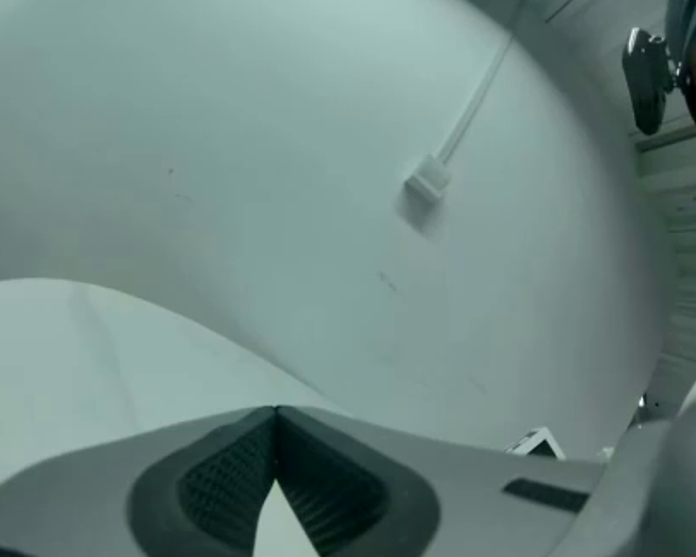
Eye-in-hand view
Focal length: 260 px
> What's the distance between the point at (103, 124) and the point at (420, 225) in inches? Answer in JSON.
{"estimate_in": 35.1}
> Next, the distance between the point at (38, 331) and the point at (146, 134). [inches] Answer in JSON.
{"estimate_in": 23.1}
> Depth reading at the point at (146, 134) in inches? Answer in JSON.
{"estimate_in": 18.6}
